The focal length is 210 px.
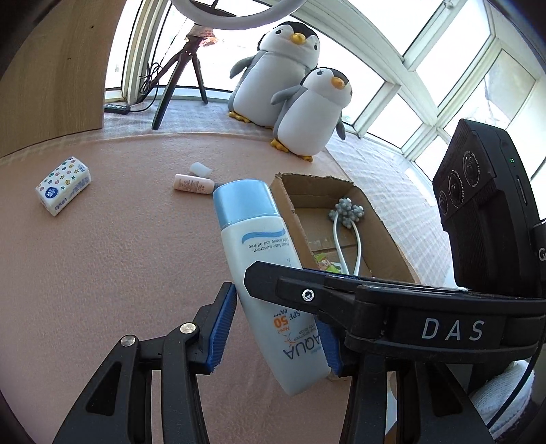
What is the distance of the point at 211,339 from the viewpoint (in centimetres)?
7.3

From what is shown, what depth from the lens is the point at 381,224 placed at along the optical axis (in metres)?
0.31

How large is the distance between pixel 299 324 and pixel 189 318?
0.12 metres

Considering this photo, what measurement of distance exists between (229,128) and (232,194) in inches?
13.88

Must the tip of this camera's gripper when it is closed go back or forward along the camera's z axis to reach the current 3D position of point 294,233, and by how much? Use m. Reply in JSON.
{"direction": "forward", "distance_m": 0.097}

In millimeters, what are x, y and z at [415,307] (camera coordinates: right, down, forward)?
(37, 19, 43)

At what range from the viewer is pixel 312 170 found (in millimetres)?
438

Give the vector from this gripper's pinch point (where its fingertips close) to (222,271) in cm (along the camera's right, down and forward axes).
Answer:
(-5.6, 0.8, 9.2)

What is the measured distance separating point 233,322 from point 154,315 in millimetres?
80

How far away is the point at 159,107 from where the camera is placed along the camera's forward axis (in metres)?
0.29

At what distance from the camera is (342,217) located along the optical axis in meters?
0.34

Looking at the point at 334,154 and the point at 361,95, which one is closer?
the point at 334,154

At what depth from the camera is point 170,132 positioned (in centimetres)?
32.5

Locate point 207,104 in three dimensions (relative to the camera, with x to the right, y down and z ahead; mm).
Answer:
(-168, -325, 441)

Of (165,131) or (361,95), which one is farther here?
(361,95)

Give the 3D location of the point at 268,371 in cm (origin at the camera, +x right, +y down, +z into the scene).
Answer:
(-0.6, 13.9, 17.8)

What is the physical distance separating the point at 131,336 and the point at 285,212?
0.20 metres

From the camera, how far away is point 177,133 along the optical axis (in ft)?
1.06

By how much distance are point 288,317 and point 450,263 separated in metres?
0.82

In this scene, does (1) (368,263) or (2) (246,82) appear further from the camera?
(2) (246,82)

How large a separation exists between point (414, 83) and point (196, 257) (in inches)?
42.28

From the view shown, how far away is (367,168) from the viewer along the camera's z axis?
2.083 feet

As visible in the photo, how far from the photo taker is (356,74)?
1.942 feet

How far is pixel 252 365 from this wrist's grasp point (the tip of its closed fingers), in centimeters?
10.7

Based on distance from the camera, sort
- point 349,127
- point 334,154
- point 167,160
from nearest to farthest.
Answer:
point 167,160
point 334,154
point 349,127

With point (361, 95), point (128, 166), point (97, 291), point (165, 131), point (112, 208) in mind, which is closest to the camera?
point (97, 291)

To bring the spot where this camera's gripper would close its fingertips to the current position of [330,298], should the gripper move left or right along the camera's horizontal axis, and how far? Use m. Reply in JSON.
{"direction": "right", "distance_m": 0.021}
